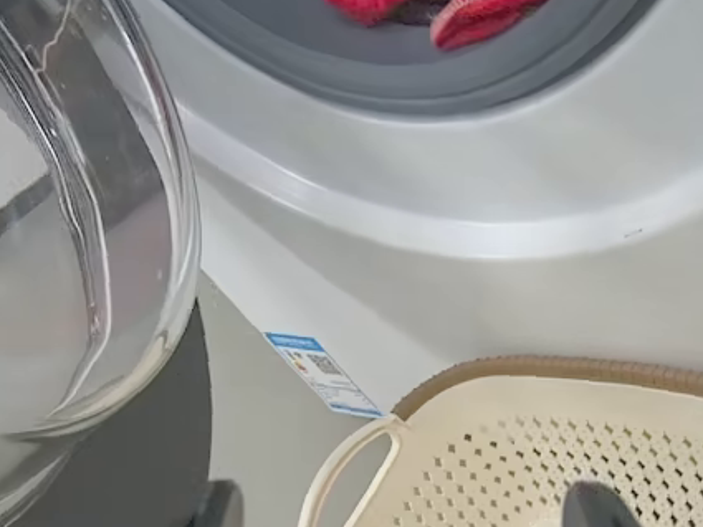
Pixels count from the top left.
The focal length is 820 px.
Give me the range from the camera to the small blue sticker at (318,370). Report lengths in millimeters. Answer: 694 mm
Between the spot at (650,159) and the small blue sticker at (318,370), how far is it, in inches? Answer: 15.1 in
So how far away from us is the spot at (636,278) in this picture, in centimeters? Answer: 40.9 cm
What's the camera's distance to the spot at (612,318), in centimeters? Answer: 43.9 cm
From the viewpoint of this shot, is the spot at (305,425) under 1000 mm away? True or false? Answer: true
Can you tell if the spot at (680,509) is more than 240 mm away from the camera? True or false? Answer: true
